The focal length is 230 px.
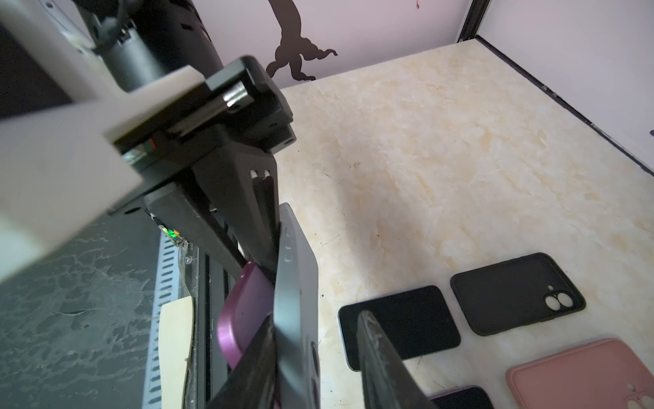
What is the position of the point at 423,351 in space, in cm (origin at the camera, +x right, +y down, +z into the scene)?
(13.2, 18.3, 28.4)

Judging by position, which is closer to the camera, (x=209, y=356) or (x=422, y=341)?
(x=422, y=341)

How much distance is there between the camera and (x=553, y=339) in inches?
11.21

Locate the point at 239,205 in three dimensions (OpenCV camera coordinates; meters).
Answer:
(-0.037, 0.005, 0.109)

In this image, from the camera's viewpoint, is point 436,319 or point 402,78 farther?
point 402,78

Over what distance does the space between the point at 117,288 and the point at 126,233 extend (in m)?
0.092

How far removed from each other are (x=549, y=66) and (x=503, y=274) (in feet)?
1.649

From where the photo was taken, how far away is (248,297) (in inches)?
4.02

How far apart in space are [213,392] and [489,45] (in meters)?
0.930

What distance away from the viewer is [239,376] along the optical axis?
6.3 cm

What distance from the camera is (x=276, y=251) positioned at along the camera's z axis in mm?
124

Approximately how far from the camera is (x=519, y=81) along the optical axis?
1.741 ft

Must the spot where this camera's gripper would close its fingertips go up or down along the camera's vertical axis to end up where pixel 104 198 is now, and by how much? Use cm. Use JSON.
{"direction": "up", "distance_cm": 5.0}

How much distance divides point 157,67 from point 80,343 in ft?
1.389

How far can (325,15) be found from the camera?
1.853 feet

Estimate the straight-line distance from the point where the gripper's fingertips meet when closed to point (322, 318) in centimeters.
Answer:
25.0

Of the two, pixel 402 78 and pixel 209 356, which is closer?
pixel 209 356

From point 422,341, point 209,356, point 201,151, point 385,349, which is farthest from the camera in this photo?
point 209,356

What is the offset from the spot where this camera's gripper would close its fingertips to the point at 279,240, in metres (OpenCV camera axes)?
(-0.020, -0.027, 0.032)

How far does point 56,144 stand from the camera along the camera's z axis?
4.3 centimetres

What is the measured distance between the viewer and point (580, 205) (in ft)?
1.208

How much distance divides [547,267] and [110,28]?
508mm

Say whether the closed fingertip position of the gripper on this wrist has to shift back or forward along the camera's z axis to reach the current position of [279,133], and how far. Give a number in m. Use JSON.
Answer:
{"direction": "forward", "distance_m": 0.051}

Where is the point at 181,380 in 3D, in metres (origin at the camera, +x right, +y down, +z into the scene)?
(-0.172, 0.221, 0.289)

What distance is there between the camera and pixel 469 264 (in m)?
0.338

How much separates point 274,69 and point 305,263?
0.633 metres

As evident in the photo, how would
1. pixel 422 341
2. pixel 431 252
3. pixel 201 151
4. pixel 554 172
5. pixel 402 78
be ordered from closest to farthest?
pixel 201 151, pixel 422 341, pixel 431 252, pixel 554 172, pixel 402 78
